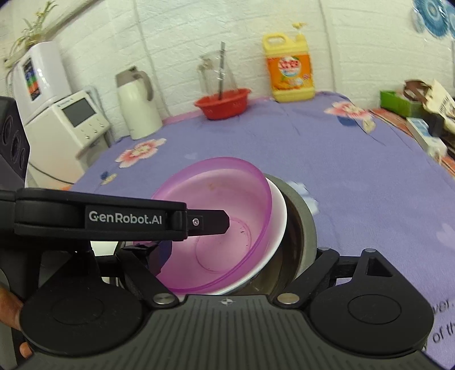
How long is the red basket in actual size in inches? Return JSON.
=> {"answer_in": 5.6}
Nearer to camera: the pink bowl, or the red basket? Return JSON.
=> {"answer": "pink bowl"}
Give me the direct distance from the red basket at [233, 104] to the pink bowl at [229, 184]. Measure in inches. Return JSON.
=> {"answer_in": 19.8}
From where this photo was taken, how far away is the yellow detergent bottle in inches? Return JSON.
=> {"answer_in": 21.8}
